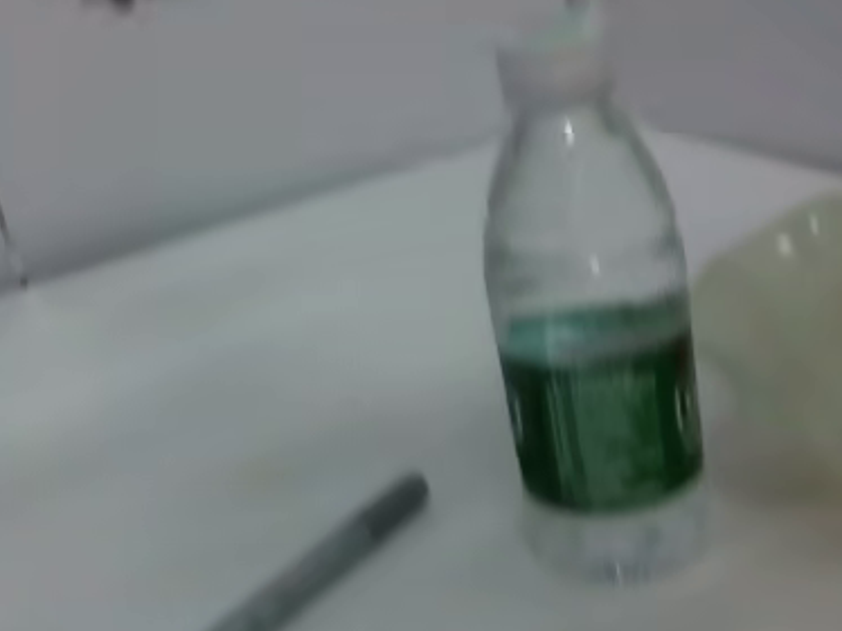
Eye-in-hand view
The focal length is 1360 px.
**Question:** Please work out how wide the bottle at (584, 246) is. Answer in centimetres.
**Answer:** I'd estimate 5.7cm.

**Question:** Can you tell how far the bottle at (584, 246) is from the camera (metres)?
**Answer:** Depth: 0.395m.

